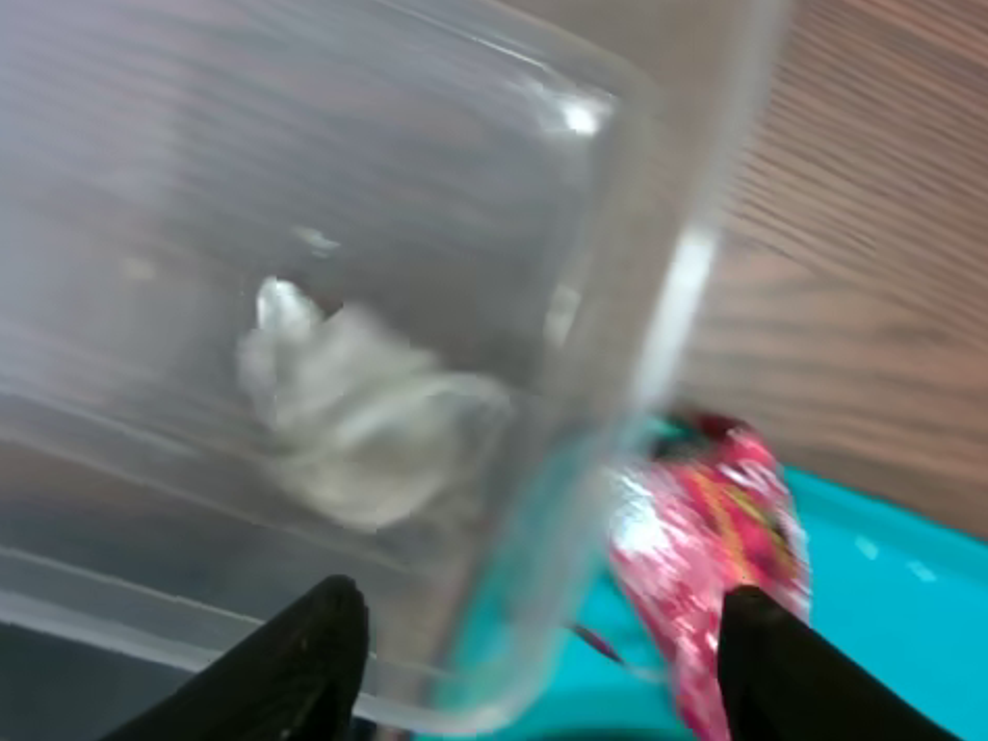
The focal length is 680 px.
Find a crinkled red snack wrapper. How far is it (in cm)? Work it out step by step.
Location: (706, 529)
Edges: (640, 613), (804, 537)
Size in the image = √((804 - 640)² + (613 - 537)²) = 181 px
True size ≈ 6.5 cm
Distance from the camera = focal length · true size / size in the image = 680 · 6.5 / 181 = 24.4 cm
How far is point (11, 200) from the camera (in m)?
0.23
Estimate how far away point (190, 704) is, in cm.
5.9
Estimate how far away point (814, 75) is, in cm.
24.2
